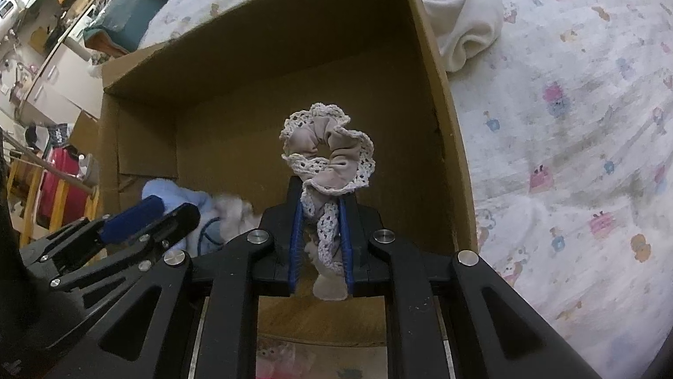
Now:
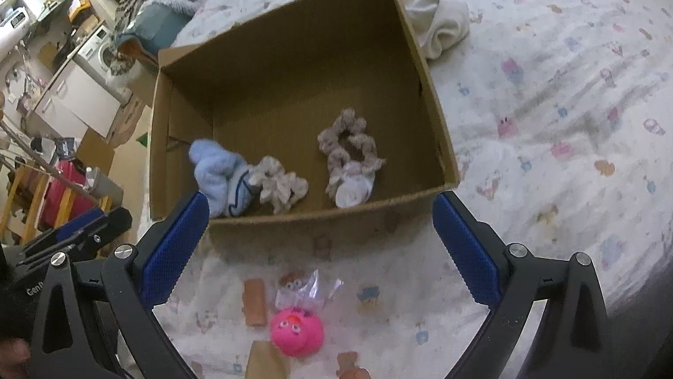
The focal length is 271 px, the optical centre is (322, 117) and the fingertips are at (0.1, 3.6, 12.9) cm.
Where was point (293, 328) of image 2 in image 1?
out of view
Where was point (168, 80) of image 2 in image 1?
[114, 102]
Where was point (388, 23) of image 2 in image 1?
[398, 22]
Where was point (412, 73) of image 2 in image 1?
[426, 93]
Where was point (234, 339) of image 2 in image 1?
out of view
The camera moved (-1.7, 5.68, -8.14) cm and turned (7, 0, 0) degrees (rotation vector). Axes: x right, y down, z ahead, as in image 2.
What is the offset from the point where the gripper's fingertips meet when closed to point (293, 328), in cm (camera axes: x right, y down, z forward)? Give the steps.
Same point in image 1: out of view, so can't triangulate
Depth ~ 15.4 cm
Right of the camera ~ -2.1 cm
Down from the camera ~ 15.5 cm
Offset = (right, down, depth) - fingertips = (-2.1, 15.5, 15.4) - (0.1, 3.6, 12.9) = (-2.2, 11.9, 2.5) cm
Between the fingers? no
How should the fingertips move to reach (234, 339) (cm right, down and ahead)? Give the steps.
Same point in image 1: out of view, so can't triangulate
Depth ~ 19.0 cm
Right of the camera ~ -8.7 cm
Down from the camera ~ 22.1 cm
Offset = (right, down, depth) - fingertips = (-8.7, 22.1, 19.0) - (0.1, 3.6, 12.9) = (-8.8, 18.5, 6.1) cm
Between the fingers? no
